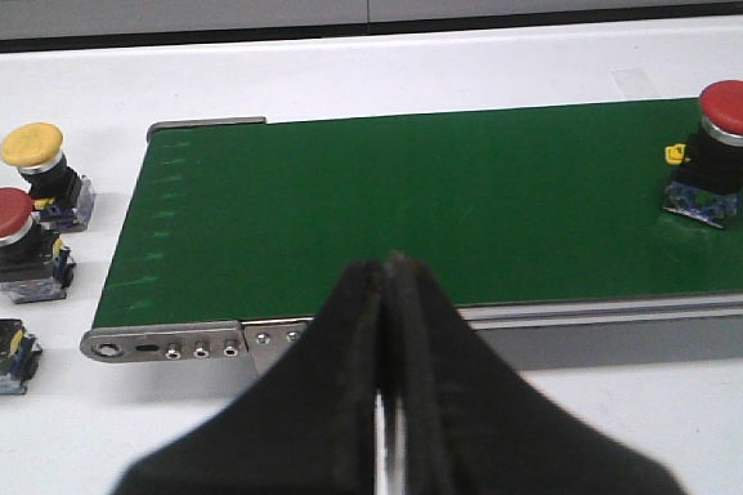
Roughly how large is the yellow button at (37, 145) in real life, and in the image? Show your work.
Actual size ≈ 3.6 cm
Edge pixels: (1, 145), (59, 145)
Size in the image = 59 - 1 = 58 px
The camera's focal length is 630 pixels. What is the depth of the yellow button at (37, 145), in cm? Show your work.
Distance from the camera = focal length * actual size / size in the image = 630 * 3.6 / 58 = 39.1 cm
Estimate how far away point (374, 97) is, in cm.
54.6
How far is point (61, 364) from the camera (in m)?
0.38
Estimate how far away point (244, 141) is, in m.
0.41
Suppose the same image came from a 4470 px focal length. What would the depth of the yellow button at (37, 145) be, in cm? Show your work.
Distance from the camera = focal length * actual size / size in the image = 4470 * 3.6 / 58 = 277.4 cm
